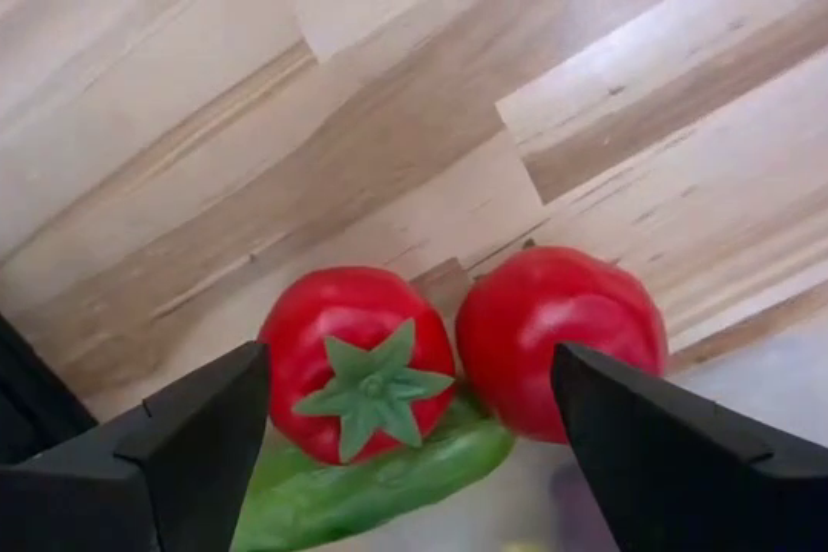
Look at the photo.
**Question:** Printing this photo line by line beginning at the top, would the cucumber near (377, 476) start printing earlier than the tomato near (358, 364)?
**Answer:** no

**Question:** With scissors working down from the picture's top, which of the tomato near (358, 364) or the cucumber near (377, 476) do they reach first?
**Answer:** the tomato

